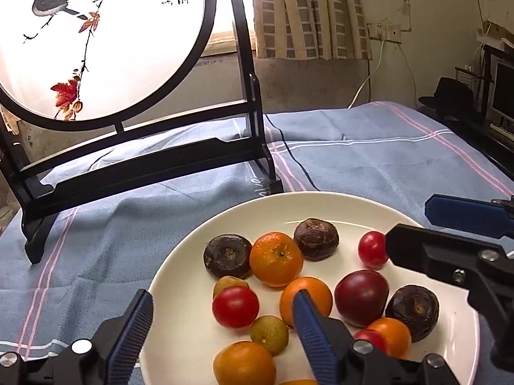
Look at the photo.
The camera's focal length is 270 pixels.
Query: Which side should I shove the black stand located at [41, 202] from, right or left, so it slides out of the frame across the closer side edge?
Result: right
Query: Would it be wrong to say the part of the black stand located at [41, 202] is in the right half of the picture?
Result: yes
